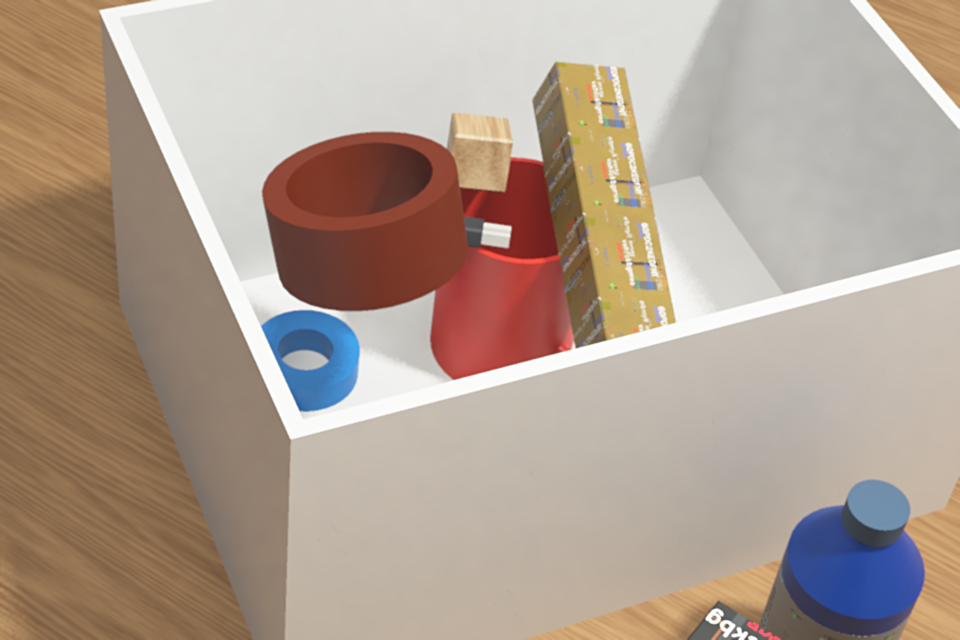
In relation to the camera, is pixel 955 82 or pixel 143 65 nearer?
pixel 143 65

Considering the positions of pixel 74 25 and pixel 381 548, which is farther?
pixel 74 25

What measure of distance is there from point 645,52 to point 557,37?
0.068m

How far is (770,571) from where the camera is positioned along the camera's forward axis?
1.041m

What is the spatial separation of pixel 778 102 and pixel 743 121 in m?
0.048

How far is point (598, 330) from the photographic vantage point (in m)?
0.975

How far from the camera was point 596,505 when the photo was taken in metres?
0.928

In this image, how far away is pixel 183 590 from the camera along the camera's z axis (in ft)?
3.272

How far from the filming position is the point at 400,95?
1.090 meters

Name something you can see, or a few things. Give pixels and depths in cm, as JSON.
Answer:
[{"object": "box", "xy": [601, 204], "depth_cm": 100.5}]

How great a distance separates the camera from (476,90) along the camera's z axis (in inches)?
43.80

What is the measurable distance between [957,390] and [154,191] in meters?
0.429

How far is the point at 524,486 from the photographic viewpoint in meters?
0.890

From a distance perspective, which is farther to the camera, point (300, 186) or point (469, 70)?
point (469, 70)

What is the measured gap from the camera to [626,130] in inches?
40.77

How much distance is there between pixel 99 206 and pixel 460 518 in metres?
0.412

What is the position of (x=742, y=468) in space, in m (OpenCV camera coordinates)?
(0.133, 0.076, 0.959)

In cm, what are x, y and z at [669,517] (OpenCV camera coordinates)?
(9.7, 10.1, 96.5)
